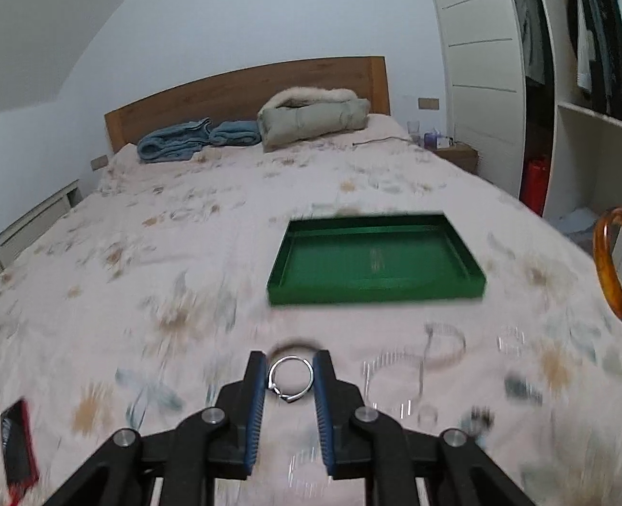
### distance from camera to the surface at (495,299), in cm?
35.1 centimeters

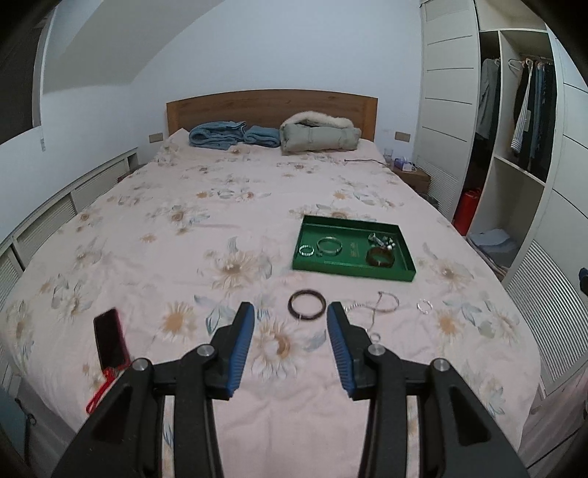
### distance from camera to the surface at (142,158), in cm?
184.2 centimeters

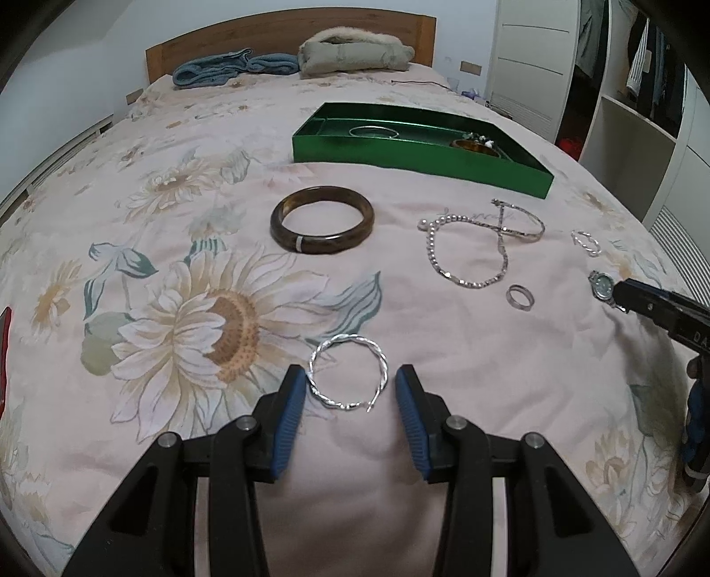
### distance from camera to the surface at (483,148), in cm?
30.9 centimeters

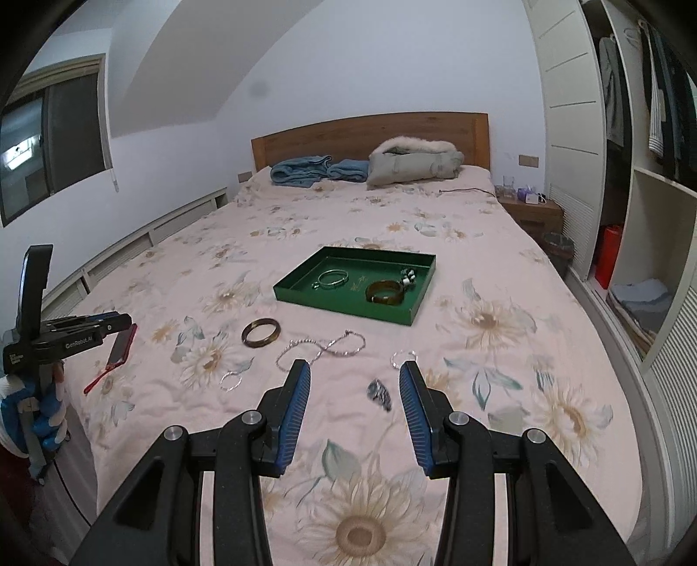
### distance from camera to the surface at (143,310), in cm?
61.0 centimeters

